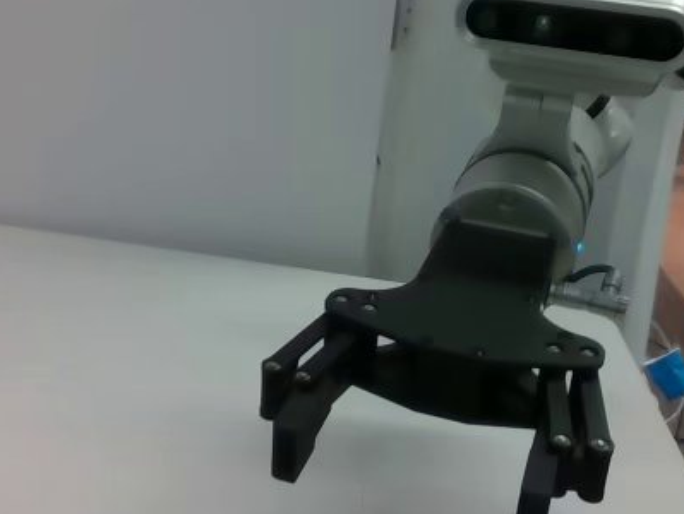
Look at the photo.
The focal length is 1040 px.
Input: How far is the surface at x=383, y=256 from where the picture was taken, in millimeters? No need to be exact. Leave out the unit.
Output: 863
Input: Of the surface at x=105, y=410 and the surface at x=438, y=194, which one is farther from the camera?
Output: surface at x=438, y=194
Input: depth of the surface at x=84, y=71
[millimeters] No need to be exact. Leave out the unit.
Output: 812
